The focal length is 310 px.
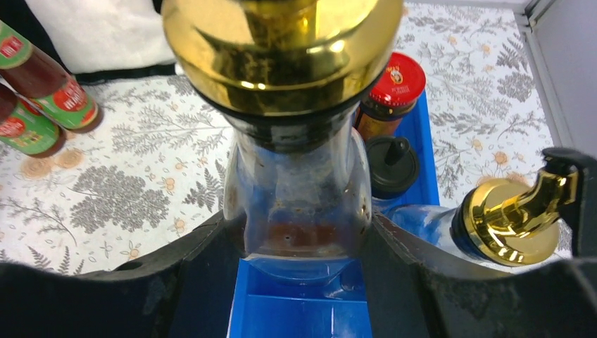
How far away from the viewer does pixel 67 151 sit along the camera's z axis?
1.340 feet

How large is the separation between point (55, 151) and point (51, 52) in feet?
0.425

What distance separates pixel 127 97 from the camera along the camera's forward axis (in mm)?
446

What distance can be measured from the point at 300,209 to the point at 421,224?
112 mm

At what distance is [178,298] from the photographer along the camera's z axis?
0.229 feet

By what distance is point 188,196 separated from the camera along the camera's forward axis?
392 millimetres

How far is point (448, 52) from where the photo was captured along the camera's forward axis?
1.667 ft

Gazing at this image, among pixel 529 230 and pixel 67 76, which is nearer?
pixel 529 230

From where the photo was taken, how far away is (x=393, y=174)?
0.948 ft

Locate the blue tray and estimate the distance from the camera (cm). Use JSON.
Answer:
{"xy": [281, 313], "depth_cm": 33.8}

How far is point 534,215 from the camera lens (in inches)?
4.06

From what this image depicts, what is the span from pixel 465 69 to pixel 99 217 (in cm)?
58.0

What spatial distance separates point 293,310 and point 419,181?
201 mm

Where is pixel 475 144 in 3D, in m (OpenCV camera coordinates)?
(0.254, -0.042, 0.441)

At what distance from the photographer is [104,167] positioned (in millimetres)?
402

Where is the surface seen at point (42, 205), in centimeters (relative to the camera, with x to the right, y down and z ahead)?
(-32.5, 4.2, 37.8)

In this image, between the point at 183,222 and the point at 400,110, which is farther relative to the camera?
the point at 183,222

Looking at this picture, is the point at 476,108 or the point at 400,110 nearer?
the point at 400,110

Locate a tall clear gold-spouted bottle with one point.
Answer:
(292, 177)
